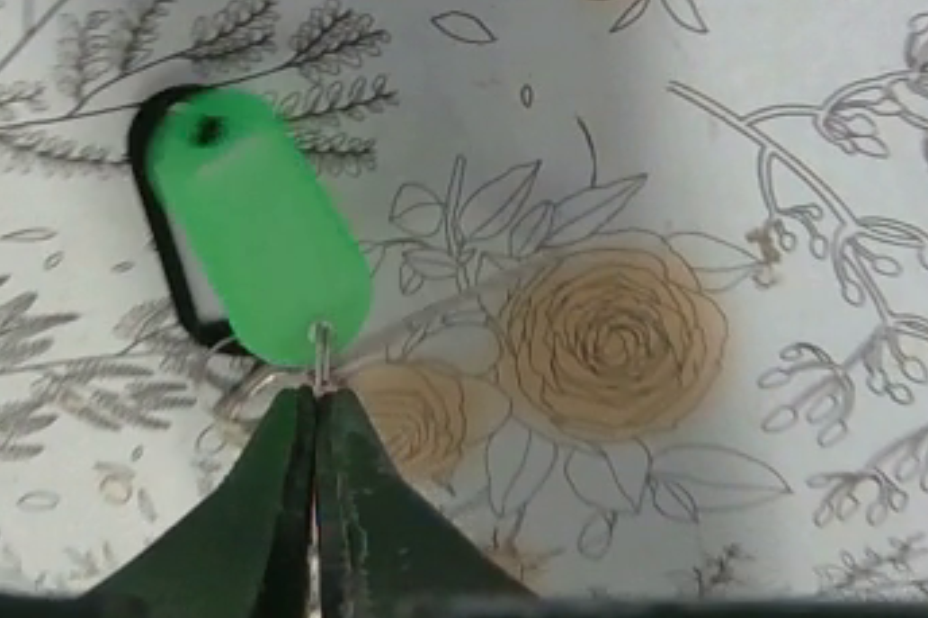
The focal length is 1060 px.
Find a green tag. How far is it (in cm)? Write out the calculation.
Position in the image: (276, 252)
Endpoints: (197, 263), (325, 189)
Size in pixels = √((325 - 197)² + (263 - 189)²) = 148 px
Real size ≈ 2.3 cm
Distance = focal length · real size / size in pixels = 1060 · 2.3 / 148 = 16.5 cm
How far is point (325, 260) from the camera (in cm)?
16.3
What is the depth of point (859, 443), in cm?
18.7
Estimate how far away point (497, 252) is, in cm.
18.0
